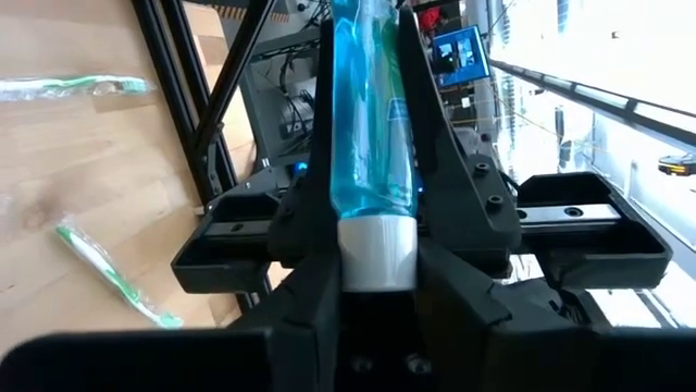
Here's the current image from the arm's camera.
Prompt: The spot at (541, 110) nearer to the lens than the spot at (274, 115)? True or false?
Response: false

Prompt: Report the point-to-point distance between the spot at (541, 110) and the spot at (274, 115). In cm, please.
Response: Roughly 411.2 cm.

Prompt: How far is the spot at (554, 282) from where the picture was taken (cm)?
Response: Roughly 12.2 cm.

